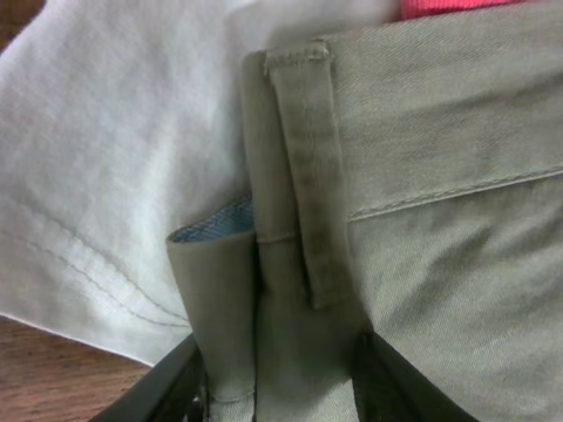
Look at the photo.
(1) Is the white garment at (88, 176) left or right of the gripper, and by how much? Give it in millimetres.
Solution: That's 39 mm left.
